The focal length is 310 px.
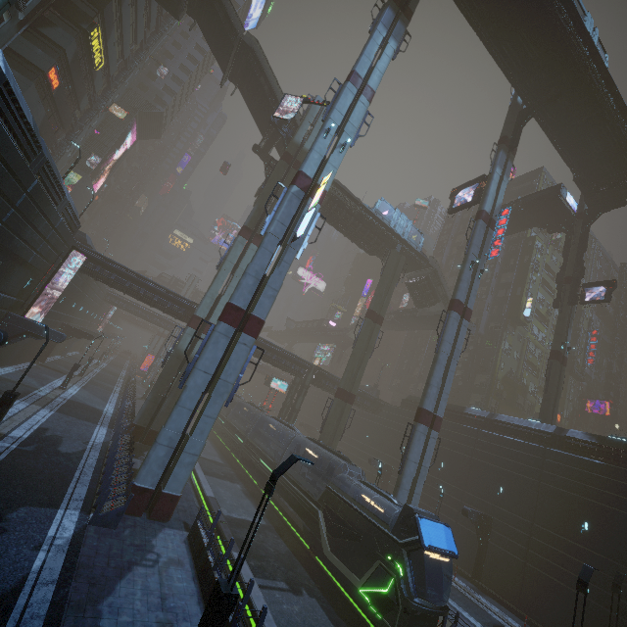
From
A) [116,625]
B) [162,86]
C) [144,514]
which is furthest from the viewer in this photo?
[162,86]

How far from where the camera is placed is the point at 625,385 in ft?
223

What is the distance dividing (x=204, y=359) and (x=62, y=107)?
3596 cm

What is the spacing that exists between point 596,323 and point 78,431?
3310 inches

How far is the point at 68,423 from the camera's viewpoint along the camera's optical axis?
68.2ft

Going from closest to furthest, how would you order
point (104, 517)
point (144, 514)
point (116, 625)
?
point (116, 625), point (104, 517), point (144, 514)

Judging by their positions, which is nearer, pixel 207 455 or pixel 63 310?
pixel 207 455

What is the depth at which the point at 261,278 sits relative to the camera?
1686 cm

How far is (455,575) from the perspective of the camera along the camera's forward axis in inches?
915

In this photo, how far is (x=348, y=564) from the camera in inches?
632

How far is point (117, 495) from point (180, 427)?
3.43 metres

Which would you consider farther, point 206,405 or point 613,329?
point 613,329

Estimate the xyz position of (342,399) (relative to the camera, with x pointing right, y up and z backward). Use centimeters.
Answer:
(289, -856, -3131)

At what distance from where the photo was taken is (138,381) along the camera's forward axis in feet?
182

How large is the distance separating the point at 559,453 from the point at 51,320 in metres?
48.9

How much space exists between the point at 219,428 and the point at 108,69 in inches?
1780

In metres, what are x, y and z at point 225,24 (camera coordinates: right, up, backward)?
(-8.38, 27.66, -29.95)

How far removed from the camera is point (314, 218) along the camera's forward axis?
62.8 ft

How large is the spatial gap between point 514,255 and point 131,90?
237 ft

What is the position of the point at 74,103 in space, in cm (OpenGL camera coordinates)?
(-2659, 2342, -3494)

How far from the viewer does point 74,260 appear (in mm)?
27016

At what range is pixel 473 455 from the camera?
30891 mm

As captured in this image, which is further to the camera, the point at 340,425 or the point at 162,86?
the point at 162,86
